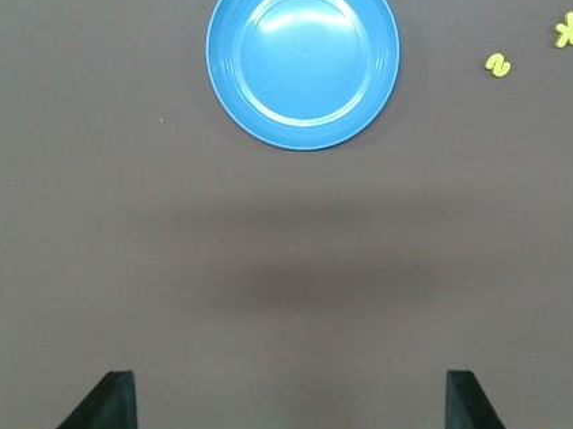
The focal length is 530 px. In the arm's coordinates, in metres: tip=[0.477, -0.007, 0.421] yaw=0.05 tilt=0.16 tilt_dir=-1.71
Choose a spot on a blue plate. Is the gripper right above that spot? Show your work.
Blue plate: at (302, 34)
Where the gripper would land: (326, 149)
Gap right in the image ~ -0.023 m
Gap up in the image ~ 0.119 m
Image right, in the arm's axes = (cos(yaw), sin(yaw)) = (cos(0.05), sin(0.05)) = (0.999, 0.050)
Image up, in the arm's axes = (-sin(yaw), cos(yaw)) = (-0.050, 0.999)
Move = gap right * image right + gap up * image up = -0.023 * (0.999, 0.050) + 0.119 * (-0.050, 0.999) = (-0.029, 0.118) m
Goal = tip + move = (0.477, -0.007) + (-0.029, 0.118) = (0.448, 0.111) m
Distance to move = sqrt((-0.029)**2 + 0.118**2) = 0.122 m
Lined up (within 0.02 m)? 0.122 >= 0.02, so no
